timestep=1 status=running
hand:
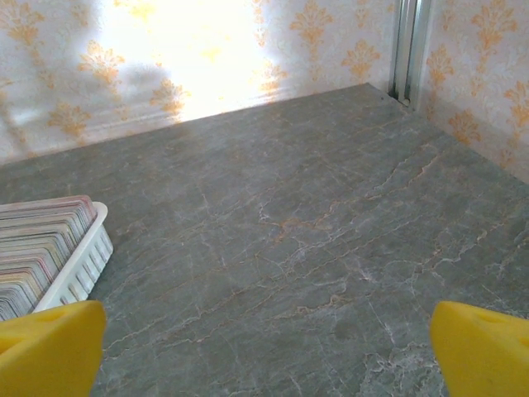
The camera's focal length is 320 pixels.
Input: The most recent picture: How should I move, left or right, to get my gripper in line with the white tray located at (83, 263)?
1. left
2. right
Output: 1. left
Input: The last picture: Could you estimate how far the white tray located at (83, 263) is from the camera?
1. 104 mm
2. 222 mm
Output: 2. 222 mm
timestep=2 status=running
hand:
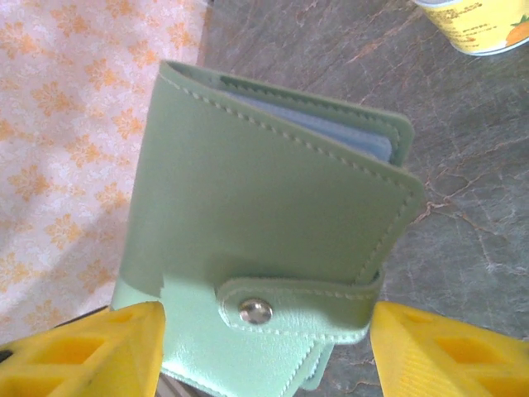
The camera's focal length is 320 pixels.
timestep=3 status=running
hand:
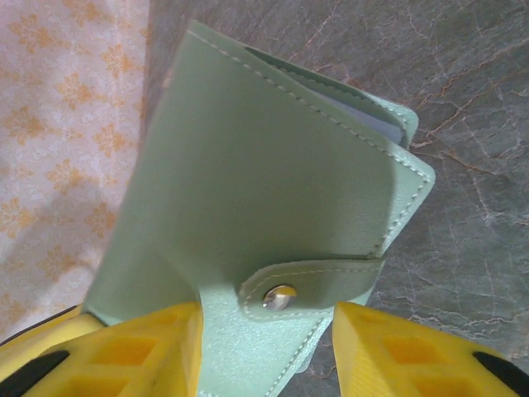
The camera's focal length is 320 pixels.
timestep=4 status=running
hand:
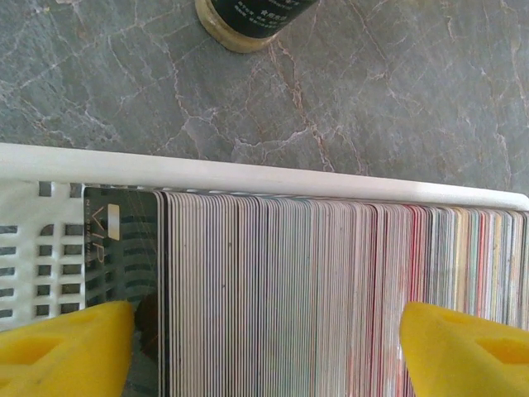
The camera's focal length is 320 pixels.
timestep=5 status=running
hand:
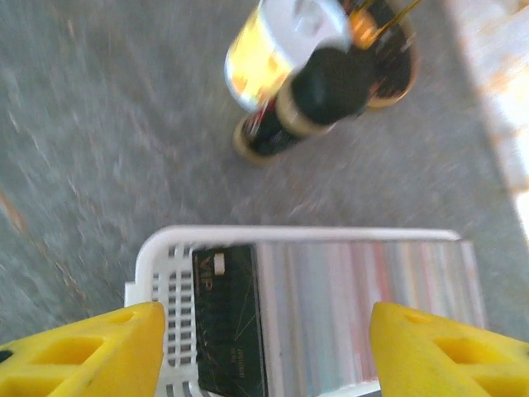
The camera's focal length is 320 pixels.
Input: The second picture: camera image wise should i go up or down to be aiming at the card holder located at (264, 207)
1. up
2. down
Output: 1. up
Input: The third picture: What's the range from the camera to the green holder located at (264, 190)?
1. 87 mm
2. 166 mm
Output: 1. 87 mm
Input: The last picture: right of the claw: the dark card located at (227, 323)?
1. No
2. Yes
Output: 1. No
